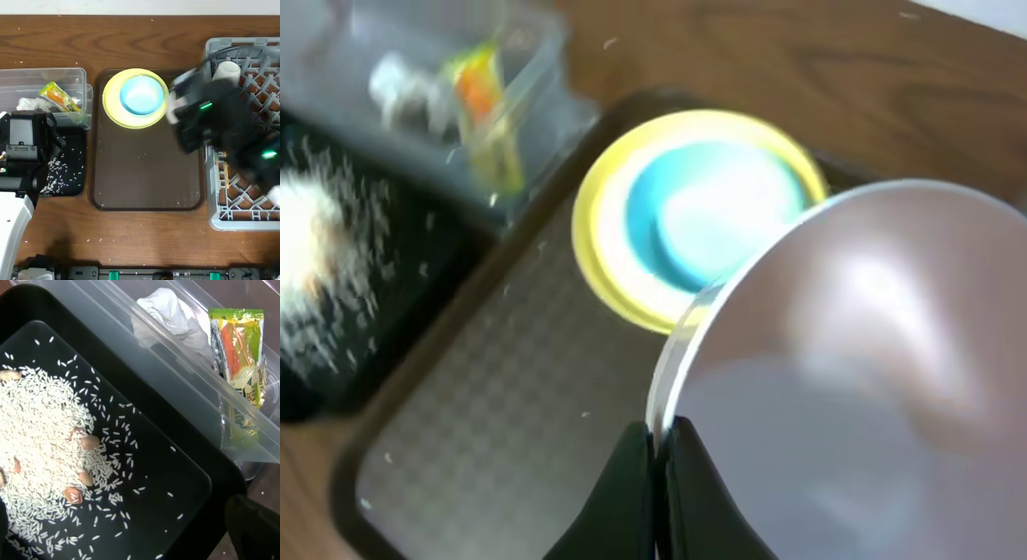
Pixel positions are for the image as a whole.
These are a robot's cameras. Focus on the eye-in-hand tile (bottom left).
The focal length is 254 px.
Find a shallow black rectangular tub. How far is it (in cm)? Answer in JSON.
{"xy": [175, 490], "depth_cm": 24.2}
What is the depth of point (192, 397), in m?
0.192
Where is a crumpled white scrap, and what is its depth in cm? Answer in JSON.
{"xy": [172, 311], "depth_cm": 23.4}
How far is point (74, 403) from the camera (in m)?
0.241
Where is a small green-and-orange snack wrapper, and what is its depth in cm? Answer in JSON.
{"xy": [238, 346], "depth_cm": 24.5}
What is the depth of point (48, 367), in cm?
24.4
